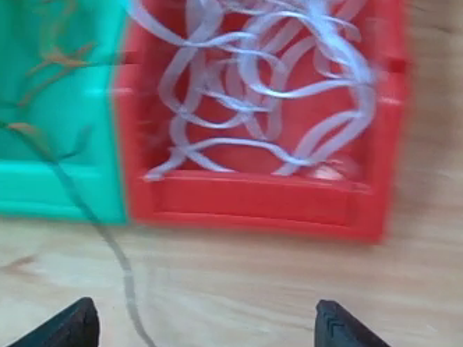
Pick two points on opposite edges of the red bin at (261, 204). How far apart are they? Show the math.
True size ≈ 12.0 cm
Opposite edges: (123, 51), (409, 76)
Size in pixels = √((409 − 123)² + (76 − 51)²) = 287 px
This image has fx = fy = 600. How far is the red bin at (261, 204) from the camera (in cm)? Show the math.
Depth = focal length × true size ÷ size in pixels = 600 × 12.0 ÷ 287 = 25.1 cm
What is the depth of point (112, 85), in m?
0.25
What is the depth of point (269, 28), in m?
0.31
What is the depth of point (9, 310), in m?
0.31
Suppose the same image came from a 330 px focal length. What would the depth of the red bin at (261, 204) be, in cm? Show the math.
Depth = focal length × true size ÷ size in pixels = 330 × 12.0 ÷ 287 = 13.8 cm
